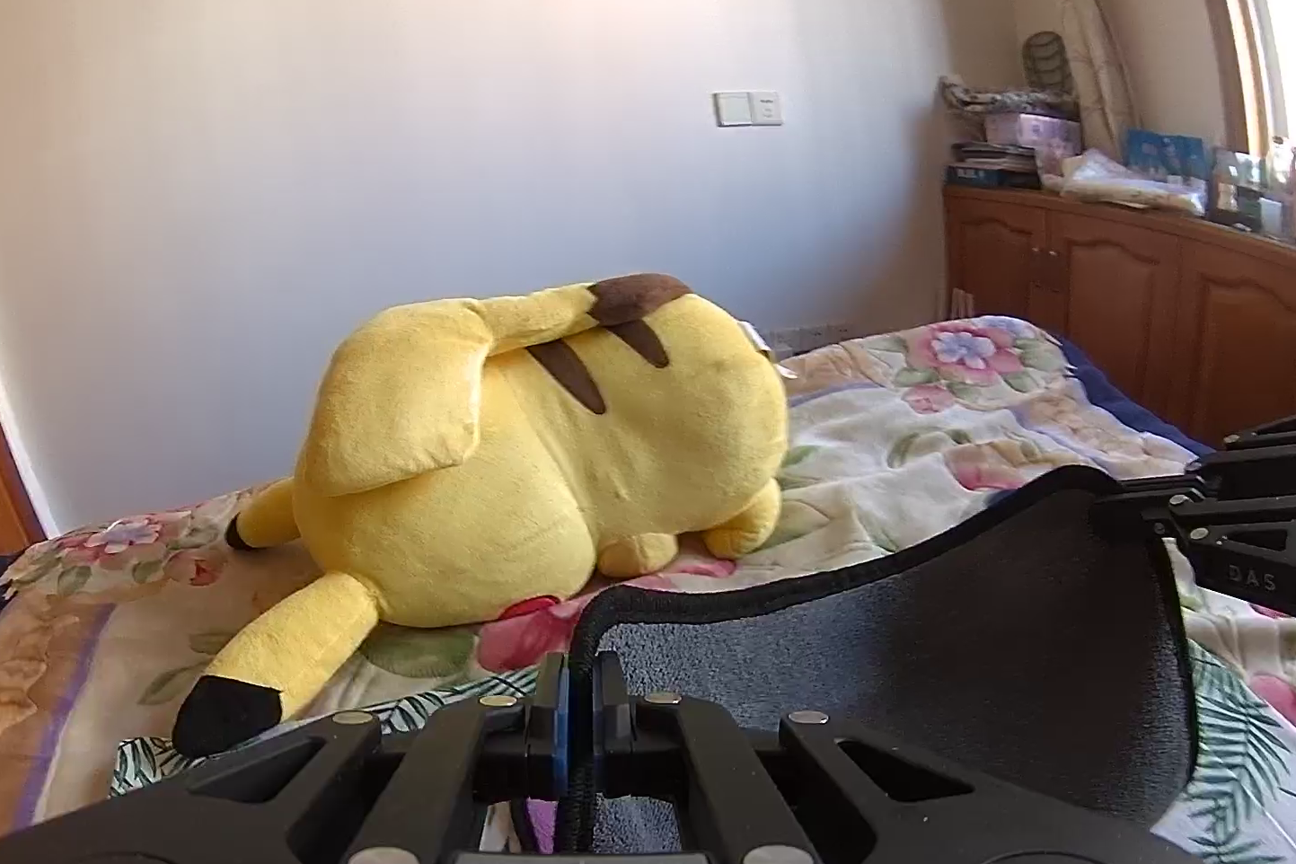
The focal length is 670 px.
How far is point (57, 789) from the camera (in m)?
0.31
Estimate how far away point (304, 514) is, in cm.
43.3
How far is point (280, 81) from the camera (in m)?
1.06
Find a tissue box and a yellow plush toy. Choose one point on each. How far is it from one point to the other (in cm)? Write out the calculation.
Tissue box: at (1055, 140), depth ≈ 112.5 cm
Yellow plush toy: at (491, 453), depth ≈ 43.7 cm
Offset in the image plane ≈ 147.3 cm
Depth offset = 112.5 - 43.7 = 68.8 cm
Straight-line distance = √(offset in the image plane² + depth offset²) = √(147.3² + 68.8²) = 162.6 cm
